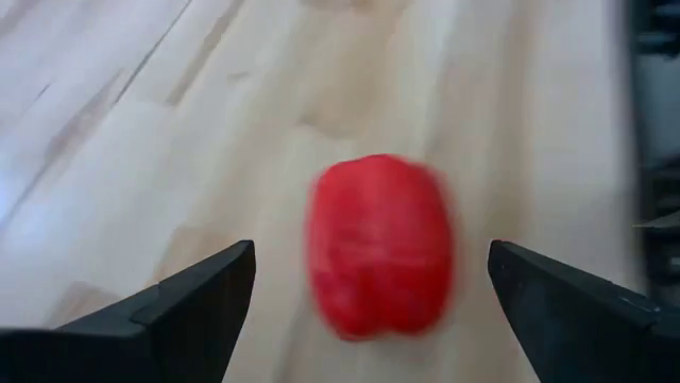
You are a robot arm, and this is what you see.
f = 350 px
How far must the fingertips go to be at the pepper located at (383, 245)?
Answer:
5.3 cm.
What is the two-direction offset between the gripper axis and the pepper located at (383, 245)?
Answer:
Right by 0.9 cm; down by 2.2 cm.
